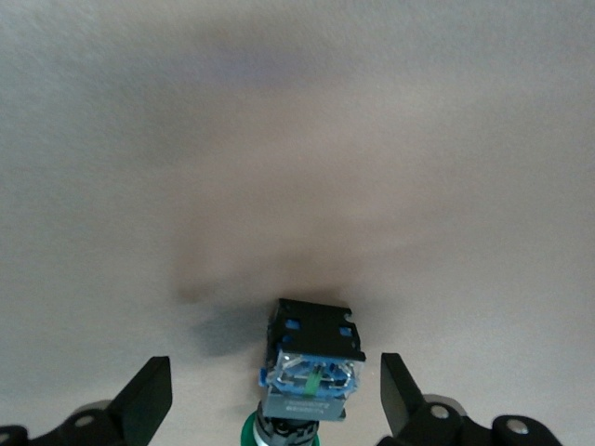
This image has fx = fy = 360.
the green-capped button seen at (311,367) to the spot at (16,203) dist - 11.8 cm
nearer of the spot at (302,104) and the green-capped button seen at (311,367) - The spot at (302,104)
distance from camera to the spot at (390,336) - 16.8 cm
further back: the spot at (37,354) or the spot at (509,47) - The spot at (37,354)
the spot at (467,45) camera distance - 10.7 cm
